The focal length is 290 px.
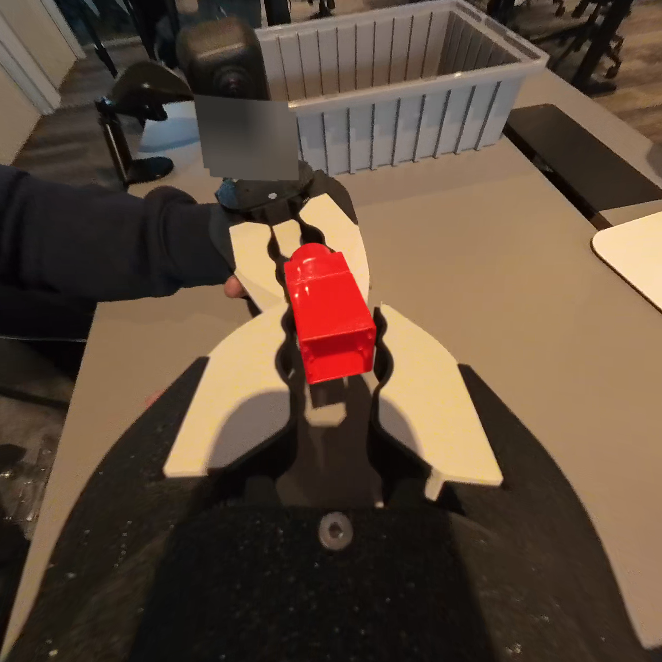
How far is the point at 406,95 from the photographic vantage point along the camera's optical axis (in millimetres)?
337

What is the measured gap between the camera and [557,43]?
231.8 centimetres

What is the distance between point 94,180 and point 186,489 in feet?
8.293

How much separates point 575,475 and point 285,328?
0.251 meters

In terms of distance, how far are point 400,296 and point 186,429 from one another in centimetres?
27.0

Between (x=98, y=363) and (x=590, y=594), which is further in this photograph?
(x=98, y=363)

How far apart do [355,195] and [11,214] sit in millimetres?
366

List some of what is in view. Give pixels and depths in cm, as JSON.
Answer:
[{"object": "grey ribbed bin", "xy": [400, 100], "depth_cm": 35.1}, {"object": "white board", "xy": [646, 255], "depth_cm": 30.9}, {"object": "red block", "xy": [331, 316], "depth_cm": 12.5}]

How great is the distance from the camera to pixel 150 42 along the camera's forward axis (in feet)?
5.334

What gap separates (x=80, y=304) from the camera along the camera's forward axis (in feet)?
1.096

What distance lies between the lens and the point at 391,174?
0.416 m

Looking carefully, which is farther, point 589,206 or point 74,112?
point 74,112

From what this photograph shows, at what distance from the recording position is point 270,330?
0.350 feet

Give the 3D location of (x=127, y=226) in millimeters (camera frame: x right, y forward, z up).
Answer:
(-204, 293, 106)

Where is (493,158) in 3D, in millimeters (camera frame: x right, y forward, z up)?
(234, 417, 250)

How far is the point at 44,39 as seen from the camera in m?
2.514

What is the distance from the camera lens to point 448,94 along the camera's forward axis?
0.357 meters

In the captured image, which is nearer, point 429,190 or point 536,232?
point 536,232
